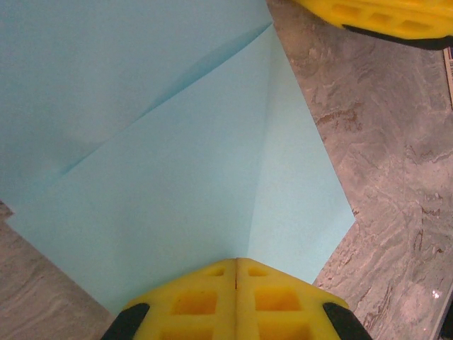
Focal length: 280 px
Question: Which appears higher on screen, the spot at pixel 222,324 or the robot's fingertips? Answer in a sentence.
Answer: The robot's fingertips are higher in the photo.

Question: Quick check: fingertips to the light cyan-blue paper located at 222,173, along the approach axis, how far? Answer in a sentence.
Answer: The forward offset of the light cyan-blue paper located at 222,173 from the gripper's fingertips along the gripper's pointing direction is 1.3 cm.

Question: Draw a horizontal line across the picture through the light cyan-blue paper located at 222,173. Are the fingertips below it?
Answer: Yes.

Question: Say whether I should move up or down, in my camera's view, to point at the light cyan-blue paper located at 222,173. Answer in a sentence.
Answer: Seen from the hand camera, aiming at the light cyan-blue paper located at 222,173 calls for a shift up.

